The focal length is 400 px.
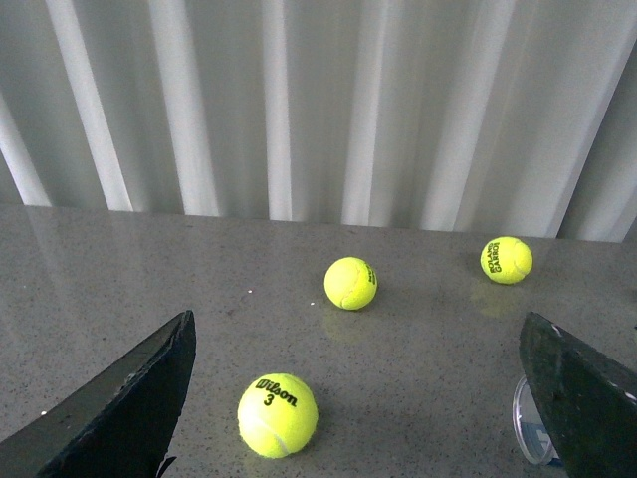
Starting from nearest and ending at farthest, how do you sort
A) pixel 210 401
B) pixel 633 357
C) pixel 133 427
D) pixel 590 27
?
pixel 133 427, pixel 210 401, pixel 633 357, pixel 590 27

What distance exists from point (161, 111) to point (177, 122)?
39mm

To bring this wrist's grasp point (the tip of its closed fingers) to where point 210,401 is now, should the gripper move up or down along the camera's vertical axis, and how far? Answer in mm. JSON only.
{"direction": "down", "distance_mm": 135}

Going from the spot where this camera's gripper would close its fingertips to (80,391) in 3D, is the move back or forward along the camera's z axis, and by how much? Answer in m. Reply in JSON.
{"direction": "back", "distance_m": 0.032}

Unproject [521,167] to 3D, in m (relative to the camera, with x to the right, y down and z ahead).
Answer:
(0.345, -0.131, 0.670)

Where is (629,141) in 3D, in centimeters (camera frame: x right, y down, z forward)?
(49.6, -16.4, 62.6)

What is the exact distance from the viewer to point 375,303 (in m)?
0.54

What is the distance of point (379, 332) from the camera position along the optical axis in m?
0.49

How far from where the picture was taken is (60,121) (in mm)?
678

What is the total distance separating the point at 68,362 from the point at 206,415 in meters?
0.17

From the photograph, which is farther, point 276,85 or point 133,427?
point 276,85

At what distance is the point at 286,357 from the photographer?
0.45 metres

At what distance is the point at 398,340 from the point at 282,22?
1.477ft

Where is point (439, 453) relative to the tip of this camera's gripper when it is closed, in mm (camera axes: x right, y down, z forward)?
(102, 170, 259)

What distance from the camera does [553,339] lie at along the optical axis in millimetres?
87

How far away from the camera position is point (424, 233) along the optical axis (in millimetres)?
714

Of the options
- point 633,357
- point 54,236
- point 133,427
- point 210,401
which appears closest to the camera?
point 133,427

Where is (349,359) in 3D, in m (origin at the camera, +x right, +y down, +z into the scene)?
(0.036, 0.131, 0.452)

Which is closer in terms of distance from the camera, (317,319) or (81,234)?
(317,319)

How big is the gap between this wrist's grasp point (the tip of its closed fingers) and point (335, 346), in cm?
38.0

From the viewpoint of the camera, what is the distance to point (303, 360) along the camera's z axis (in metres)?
0.45

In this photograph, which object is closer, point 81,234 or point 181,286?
point 181,286

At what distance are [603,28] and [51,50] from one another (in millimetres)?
799

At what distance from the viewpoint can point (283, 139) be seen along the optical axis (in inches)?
25.23

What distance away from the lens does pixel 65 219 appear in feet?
2.28

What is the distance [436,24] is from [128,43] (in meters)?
0.45

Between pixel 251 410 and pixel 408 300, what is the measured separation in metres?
0.29
